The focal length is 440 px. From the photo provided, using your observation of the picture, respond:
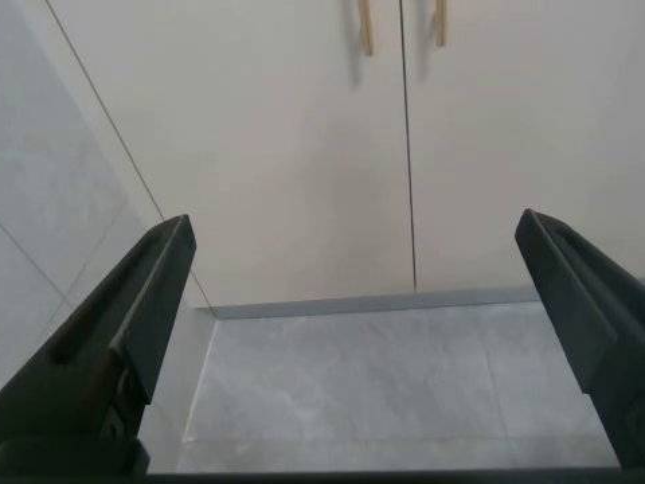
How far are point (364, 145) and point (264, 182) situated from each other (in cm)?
16.1

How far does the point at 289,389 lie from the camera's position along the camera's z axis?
82.4cm

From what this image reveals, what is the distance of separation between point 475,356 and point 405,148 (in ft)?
1.424

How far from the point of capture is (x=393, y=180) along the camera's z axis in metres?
0.643

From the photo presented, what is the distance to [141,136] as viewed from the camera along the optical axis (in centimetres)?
60.9

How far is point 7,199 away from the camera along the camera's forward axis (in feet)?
1.531

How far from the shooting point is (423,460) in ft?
2.276

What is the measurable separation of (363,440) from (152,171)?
56.0 cm

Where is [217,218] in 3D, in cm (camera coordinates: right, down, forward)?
(-17.3, -3.8, 70.4)

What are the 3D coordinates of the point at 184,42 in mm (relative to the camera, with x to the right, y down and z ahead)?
(-167, -241, 520)

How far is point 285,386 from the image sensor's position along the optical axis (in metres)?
0.830

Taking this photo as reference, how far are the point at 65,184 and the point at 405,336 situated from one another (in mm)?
642

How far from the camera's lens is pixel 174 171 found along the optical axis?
646 mm

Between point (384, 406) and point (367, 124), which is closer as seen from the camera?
point (367, 124)

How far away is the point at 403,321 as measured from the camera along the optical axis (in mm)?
885

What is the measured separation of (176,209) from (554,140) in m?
0.569

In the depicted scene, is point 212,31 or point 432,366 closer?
point 212,31

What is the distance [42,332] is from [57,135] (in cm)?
24.5

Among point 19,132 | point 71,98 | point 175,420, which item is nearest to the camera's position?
point 19,132

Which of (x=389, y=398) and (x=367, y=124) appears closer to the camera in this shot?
(x=367, y=124)

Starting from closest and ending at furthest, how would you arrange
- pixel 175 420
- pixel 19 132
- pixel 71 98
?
pixel 19 132
pixel 71 98
pixel 175 420

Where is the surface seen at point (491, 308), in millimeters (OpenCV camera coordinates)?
(341, 136, 872)

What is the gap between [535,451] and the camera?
2.205ft
